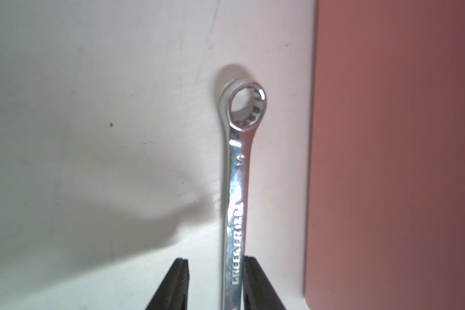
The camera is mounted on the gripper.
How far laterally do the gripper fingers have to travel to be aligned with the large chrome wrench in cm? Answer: right 1.1 centimeters
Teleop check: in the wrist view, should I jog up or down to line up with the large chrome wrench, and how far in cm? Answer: up 5.5 centimeters
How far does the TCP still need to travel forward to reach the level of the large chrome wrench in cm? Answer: 2.6 centimeters
